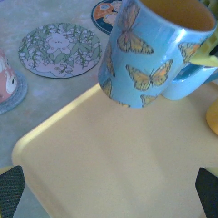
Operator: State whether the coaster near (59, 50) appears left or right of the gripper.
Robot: left
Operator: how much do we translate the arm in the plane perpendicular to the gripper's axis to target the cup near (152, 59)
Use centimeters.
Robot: right by 3.7 centimetres, up by 3.4 centimetres
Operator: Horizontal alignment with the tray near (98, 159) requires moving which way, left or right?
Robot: left
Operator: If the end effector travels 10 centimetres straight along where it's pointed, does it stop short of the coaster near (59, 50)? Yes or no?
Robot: yes
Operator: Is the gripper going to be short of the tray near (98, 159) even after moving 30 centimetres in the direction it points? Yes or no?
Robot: no
